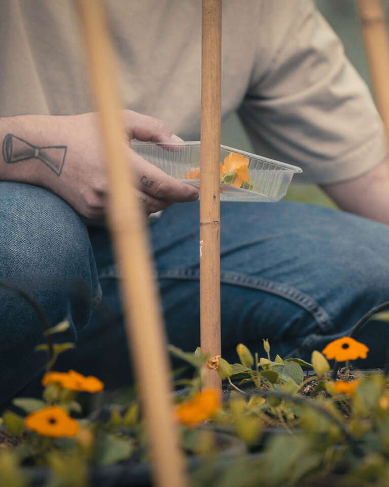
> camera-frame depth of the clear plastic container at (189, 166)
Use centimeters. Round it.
84
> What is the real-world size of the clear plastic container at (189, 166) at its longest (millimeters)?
170
